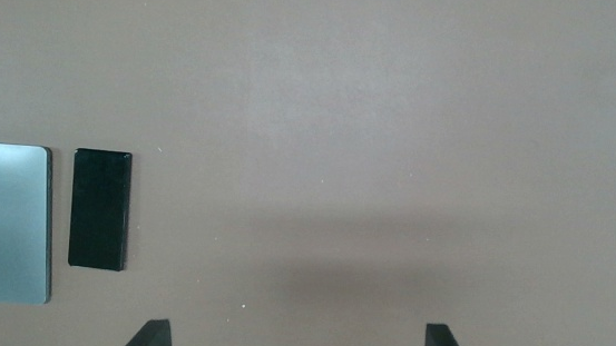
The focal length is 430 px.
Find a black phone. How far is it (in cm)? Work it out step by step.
Location: (101, 171)
Opposite edges: (96, 267), (103, 150)
Size in pixels = sqrt((103 - 96)^2 + (267 - 150)^2) = 117 px
True size ≈ 15.4 cm
Distance from the camera = focal length * true size / size in pixels = 430 * 15.4 / 117 = 56.6 cm
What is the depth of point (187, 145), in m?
0.558
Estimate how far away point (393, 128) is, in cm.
55.0
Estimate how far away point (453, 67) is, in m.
0.543
